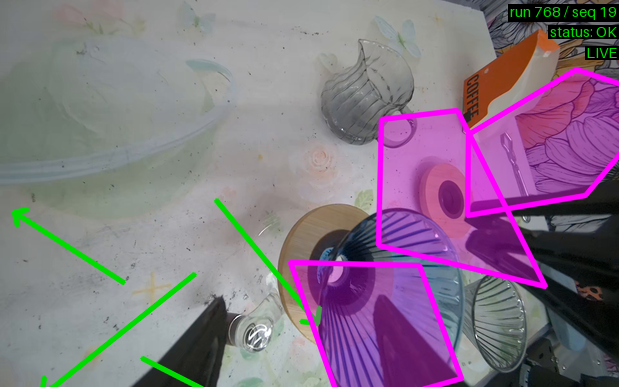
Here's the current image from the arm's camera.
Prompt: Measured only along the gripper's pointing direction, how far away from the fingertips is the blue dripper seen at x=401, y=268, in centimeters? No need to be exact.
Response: 5

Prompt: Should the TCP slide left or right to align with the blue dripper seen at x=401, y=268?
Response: right

